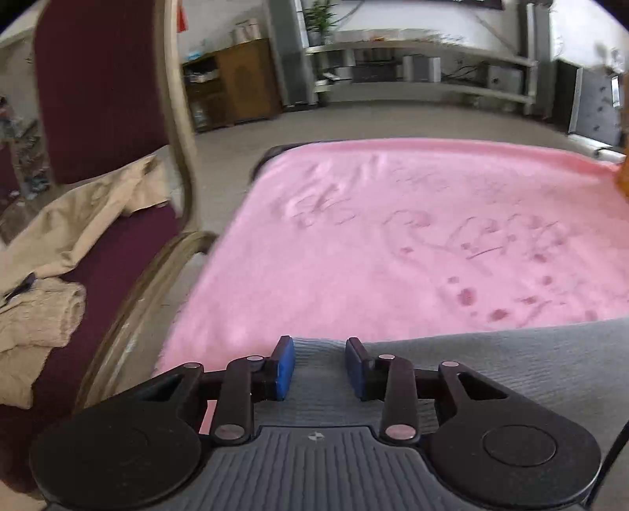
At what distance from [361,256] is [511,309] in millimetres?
127

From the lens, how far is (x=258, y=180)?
1.184 feet

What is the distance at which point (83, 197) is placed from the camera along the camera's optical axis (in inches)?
9.35

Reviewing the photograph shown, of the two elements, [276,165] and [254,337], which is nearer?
[254,337]

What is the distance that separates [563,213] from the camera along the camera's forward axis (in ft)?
0.79

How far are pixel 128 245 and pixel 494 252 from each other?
1.061 ft

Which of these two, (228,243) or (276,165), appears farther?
(276,165)

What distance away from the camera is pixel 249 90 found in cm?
172.7

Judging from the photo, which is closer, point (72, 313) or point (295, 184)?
point (72, 313)

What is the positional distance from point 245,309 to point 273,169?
23.1cm

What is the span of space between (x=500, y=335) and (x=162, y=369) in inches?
8.67

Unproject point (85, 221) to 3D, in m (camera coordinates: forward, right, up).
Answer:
(0.214, -0.226, 0.054)

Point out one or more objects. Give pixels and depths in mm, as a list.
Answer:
- pink printed cloth (393,235): 248 mm
- grey ribbed garment (511,353): 125 mm
- dark red chair (98,98): 267 mm
- wooden cabinet (232,82): 1680 mm

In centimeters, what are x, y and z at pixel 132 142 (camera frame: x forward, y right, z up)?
(30.2, -24.6, 17.8)

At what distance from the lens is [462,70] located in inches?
61.03

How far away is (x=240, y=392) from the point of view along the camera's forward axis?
0.08m

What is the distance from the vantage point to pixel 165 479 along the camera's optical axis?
40 mm

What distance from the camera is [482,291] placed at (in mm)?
194
